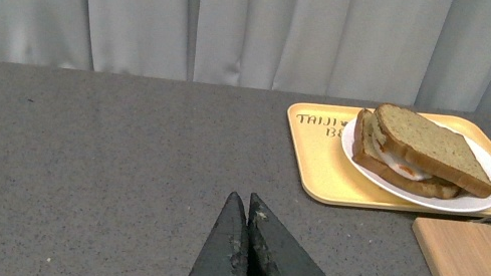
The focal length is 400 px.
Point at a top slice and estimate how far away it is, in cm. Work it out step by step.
Pixel: (426, 145)
Opposite edges: (379, 121), (486, 174)
Size in the image = √((486 − 379)² + (174 − 121)²) = 119 px
Actual size ≈ 14.4 cm
Depth = focal length × actual size ÷ size in the image = 400 × 14.4 ÷ 119 = 48.4 cm
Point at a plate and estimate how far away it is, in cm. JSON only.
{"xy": [466, 203], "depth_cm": 46.9}
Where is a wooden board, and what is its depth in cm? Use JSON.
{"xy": [475, 258], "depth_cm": 41.7}
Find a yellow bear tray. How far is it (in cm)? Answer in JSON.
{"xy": [329, 178], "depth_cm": 52.9}
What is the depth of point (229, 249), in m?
0.076
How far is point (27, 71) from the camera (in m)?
0.721
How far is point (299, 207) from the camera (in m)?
0.482
